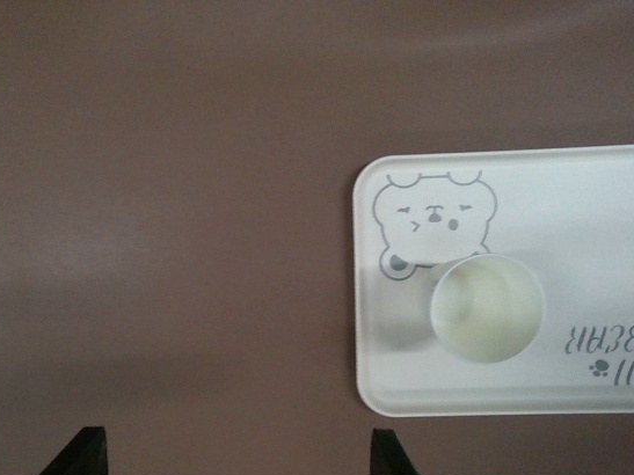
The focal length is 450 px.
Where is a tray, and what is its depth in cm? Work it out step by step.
Pixel: (553, 209)
Edges: (493, 152), (497, 412)
Span in the image = √((497 - 493)² + (412 - 152)²) = 260 px
Physical span ≈ 22.2 cm
Distance = focal length · physical span / span in the image = 450 · 22.2 / 260 = 38.4 cm
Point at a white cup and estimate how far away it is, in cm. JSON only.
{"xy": [488, 296], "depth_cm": 38.2}
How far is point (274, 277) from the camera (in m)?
0.394
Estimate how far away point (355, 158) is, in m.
0.381
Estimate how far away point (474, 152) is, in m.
0.363
